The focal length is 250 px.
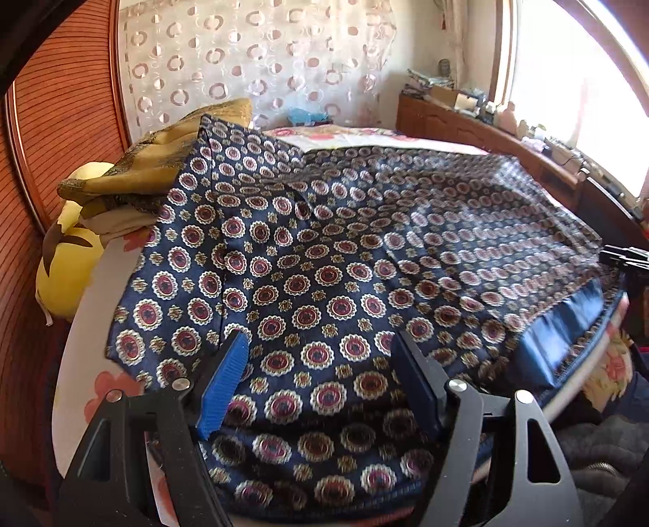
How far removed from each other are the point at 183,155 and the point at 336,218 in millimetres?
157

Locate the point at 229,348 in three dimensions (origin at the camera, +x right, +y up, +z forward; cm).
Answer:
(-3.6, -3.0, 9.4)

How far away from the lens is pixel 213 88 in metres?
1.41

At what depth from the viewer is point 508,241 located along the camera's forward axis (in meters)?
0.19

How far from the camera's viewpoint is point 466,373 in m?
0.10

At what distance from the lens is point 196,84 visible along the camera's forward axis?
1.34m

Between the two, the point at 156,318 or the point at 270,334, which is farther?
the point at 270,334

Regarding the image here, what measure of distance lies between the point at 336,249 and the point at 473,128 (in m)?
1.68

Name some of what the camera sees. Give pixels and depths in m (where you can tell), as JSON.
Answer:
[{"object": "yellow pillow", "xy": [69, 260]}, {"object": "patterned navy garment", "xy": [325, 260], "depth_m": 0.159}]

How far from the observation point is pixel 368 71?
1558mm

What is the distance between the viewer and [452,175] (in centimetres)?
25.6

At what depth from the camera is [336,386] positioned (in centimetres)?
10.6

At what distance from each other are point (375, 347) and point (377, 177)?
18.8 cm

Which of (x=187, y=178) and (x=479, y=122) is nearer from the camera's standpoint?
(x=187, y=178)

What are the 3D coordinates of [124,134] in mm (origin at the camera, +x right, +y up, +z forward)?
(-918, 657, 780)

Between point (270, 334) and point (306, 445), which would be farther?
point (270, 334)

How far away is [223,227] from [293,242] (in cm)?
5.1

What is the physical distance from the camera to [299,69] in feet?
4.90
